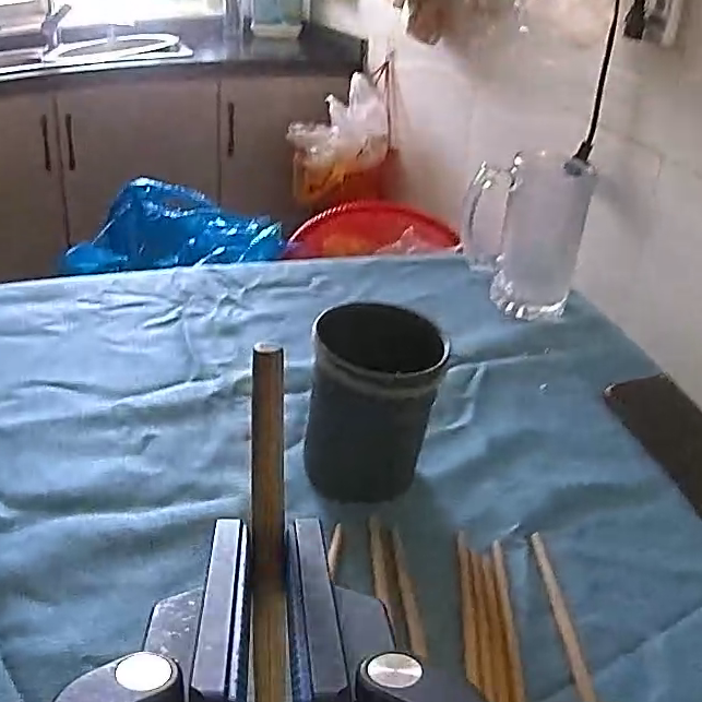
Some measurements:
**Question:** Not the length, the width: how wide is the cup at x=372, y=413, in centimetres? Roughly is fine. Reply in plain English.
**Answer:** A grasp on the cup at x=372, y=413 requires a jaw opening of about 7 centimetres.

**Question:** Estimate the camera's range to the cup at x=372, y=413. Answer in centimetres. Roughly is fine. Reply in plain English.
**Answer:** The camera sees the cup at x=372, y=413 at a depth of 38 centimetres.

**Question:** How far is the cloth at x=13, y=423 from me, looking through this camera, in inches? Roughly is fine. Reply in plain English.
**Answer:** In this image, the depth of the cloth at x=13, y=423 is roughly 18 inches.

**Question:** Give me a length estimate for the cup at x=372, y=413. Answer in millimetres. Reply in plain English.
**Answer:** Along its longest axis, the cup at x=372, y=413 measures 127 millimetres.

